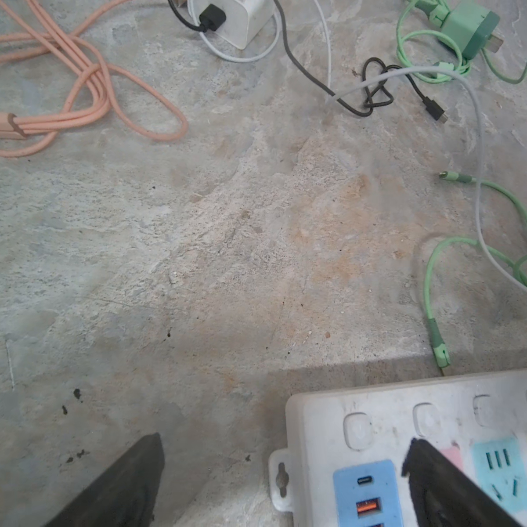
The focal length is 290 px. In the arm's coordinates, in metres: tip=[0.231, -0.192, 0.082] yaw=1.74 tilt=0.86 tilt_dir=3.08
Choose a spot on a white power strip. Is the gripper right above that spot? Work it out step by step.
White power strip: pixel (525, 427)
Going straight down, the gripper lands at: (246, 429)
Offset right in the image ~ 0.165 m
Offset up in the image ~ -0.002 m
Image right, in the arm's axes = (cos(yaw), sin(yaw)) = (cos(1.74), sin(1.74)) = (-0.168, 0.986)
Image up, in the arm's axes = (-sin(yaw), cos(yaw)) = (-0.986, -0.168)
Move = offset right * image right + offset up * image up = 0.165 * (-0.168, 0.986) + (-0.002) * (-0.986, -0.168) = (-0.026, 0.163) m
New position = tip + move = (0.231, -0.192) + (-0.026, 0.163) = (0.205, -0.029) m
Length of the move = sqrt((-0.026)**2 + 0.163**2) = 0.165 m
Lined up (within 0.02 m)? 0.165 >= 0.02, so no
